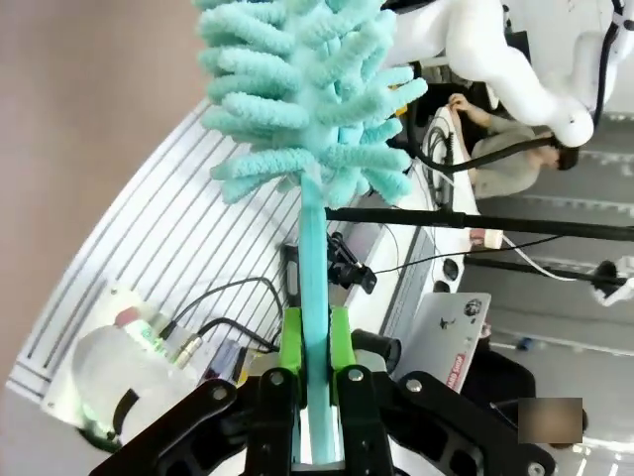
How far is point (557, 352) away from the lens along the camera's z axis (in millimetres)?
1943

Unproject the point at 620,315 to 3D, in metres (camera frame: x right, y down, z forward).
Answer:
(2.083, 0.499, 1.809)

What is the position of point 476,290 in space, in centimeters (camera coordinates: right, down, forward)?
(123.0, 36.2, 259.1)

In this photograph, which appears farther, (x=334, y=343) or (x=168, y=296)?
(x=168, y=296)

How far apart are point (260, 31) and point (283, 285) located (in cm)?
67.1

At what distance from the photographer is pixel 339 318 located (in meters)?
0.134

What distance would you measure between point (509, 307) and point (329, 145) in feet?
8.819

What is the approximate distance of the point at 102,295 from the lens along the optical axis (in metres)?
0.457

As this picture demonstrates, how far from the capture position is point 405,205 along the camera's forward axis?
90.5 centimetres

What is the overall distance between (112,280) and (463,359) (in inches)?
31.16

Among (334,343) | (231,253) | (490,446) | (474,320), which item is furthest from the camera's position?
(474,320)

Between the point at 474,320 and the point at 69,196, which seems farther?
the point at 474,320

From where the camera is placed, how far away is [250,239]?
67.0 cm

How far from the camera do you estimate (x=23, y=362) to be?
36.9 centimetres

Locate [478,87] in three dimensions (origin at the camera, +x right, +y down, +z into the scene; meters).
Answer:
(0.883, -0.855, 1.716)

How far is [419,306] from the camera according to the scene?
3.371 ft

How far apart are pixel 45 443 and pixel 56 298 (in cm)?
27.4

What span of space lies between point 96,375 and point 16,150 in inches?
11.52

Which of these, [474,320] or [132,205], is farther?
[474,320]

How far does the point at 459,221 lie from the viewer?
18.08 inches

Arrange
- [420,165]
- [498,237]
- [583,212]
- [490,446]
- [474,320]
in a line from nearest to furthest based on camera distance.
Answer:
[490,446] < [474,320] < [420,165] < [498,237] < [583,212]

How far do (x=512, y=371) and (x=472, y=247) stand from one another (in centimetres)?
67.6

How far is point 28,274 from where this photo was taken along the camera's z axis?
0.899 feet
